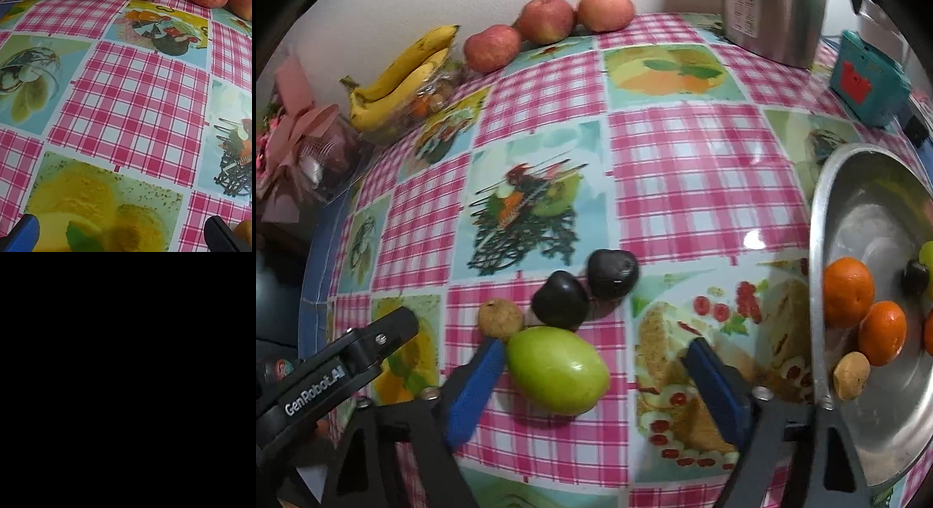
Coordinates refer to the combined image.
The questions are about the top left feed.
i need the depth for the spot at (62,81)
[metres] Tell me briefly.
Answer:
The estimated depth of the spot at (62,81) from the camera is 0.174 metres.
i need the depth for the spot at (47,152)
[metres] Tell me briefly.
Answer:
The estimated depth of the spot at (47,152) from the camera is 0.144 metres.
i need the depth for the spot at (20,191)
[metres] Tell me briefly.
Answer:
The estimated depth of the spot at (20,191) from the camera is 0.130 metres.
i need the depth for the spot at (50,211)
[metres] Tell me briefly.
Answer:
The estimated depth of the spot at (50,211) from the camera is 0.126 metres.
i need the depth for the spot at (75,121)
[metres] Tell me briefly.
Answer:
The estimated depth of the spot at (75,121) from the camera is 0.158 metres.
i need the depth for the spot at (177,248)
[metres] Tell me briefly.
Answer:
The estimated depth of the spot at (177,248) from the camera is 0.121 metres.
